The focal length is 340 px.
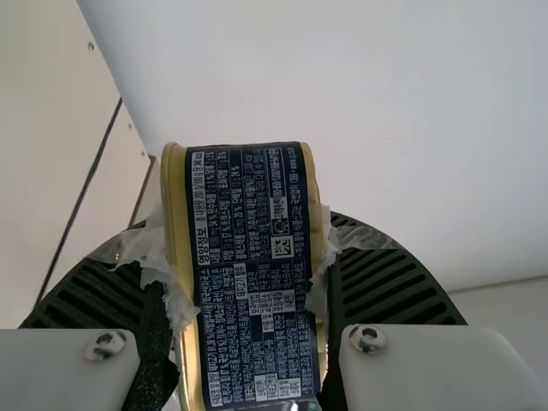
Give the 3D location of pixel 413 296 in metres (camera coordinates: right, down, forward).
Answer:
(0.034, 0.024, 0.082)

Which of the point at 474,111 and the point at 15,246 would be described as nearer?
the point at 15,246

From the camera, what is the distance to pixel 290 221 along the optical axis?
10.0 cm

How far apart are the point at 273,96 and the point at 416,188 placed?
44.5 centimetres

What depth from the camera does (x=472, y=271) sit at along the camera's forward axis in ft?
3.918

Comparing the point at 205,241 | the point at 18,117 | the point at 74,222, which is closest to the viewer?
the point at 205,241

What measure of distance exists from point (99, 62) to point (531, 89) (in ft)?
2.675

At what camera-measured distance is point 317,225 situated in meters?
0.101

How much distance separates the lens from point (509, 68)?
1.930 ft

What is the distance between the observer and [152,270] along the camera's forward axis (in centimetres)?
9.3

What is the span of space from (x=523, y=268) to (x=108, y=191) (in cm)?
134.5

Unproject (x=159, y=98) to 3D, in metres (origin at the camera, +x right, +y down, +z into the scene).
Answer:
(-0.252, -0.223, 0.733)

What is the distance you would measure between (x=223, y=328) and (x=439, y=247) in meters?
1.120

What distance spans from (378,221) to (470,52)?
1.708 feet

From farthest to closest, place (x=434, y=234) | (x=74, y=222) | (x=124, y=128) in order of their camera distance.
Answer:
(x=434, y=234) → (x=124, y=128) → (x=74, y=222)

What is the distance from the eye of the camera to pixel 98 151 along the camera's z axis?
683 millimetres

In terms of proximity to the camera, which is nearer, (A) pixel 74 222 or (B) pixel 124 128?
(A) pixel 74 222

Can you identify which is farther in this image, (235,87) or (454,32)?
(235,87)

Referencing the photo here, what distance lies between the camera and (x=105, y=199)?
760 mm

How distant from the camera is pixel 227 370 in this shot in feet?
0.337

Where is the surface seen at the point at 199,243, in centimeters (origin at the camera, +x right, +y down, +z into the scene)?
(-2.2, 1.3, 9.8)

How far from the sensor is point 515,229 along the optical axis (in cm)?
98.7

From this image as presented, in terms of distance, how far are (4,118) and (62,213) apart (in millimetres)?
215
